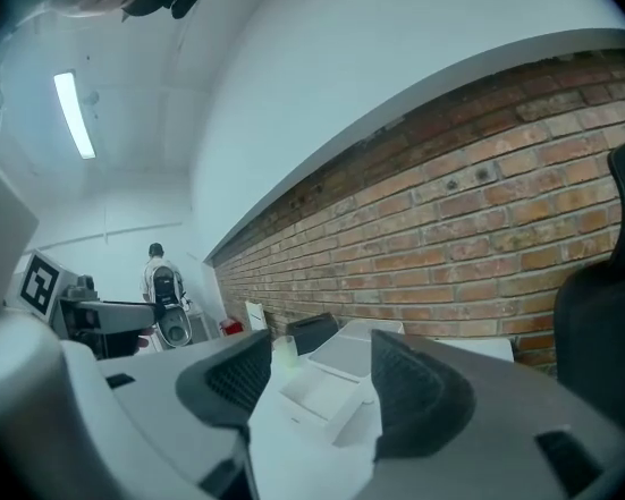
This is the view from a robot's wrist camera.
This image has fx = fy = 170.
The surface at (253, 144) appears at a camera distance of 75cm.
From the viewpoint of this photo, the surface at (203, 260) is 227cm away.
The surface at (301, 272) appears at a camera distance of 86cm.
